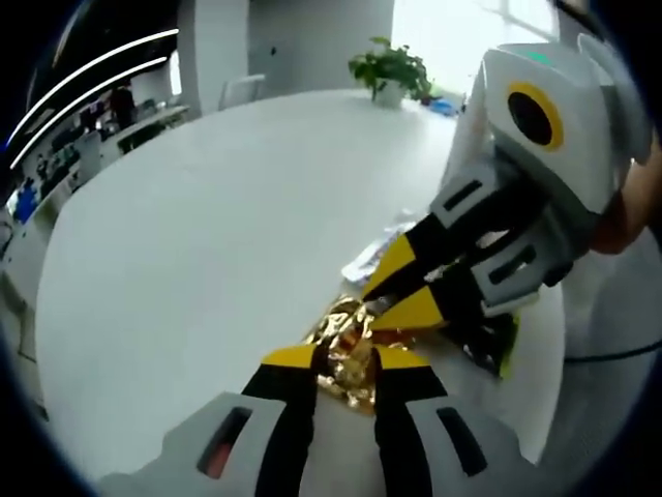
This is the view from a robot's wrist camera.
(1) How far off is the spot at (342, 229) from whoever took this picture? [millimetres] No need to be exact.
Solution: ~212 mm
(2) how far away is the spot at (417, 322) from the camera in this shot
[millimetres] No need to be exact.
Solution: ~100 mm
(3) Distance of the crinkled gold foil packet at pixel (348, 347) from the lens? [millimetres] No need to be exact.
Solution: ~127 mm
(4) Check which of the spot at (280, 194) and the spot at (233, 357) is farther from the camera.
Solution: the spot at (280, 194)
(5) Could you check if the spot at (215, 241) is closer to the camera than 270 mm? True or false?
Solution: true
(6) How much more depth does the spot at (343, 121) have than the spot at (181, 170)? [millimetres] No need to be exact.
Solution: ~201 mm
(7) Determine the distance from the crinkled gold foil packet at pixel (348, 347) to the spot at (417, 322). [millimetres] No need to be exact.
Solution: ~50 mm
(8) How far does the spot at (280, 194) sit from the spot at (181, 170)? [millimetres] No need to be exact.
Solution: ~240 mm
